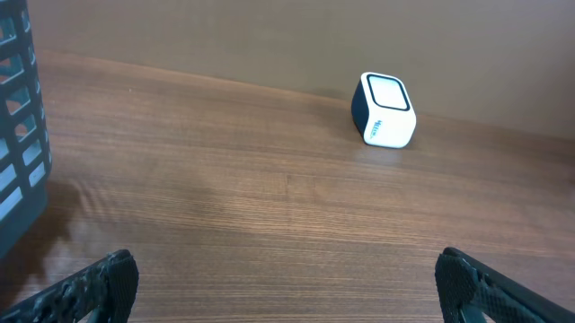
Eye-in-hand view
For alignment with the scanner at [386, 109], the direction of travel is right.
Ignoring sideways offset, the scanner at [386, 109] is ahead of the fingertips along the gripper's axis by 0.400 m.
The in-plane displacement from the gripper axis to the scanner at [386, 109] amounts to 0.162 m right and 0.062 m down.
